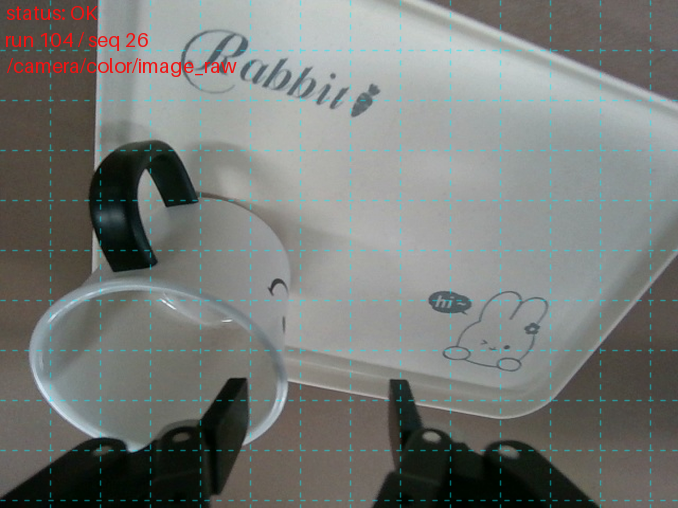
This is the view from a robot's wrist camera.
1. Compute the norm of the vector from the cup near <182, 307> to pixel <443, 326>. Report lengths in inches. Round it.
6 in
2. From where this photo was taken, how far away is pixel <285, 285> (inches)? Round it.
8 in
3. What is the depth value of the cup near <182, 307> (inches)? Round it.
9 in
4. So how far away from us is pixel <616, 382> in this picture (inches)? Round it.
12 in
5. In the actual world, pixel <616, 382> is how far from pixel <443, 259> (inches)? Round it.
7 in
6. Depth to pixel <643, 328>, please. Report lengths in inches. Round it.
11 in
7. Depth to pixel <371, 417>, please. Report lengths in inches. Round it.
12 in
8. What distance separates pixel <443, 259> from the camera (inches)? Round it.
9 in
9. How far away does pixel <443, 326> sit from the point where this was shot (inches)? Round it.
10 in
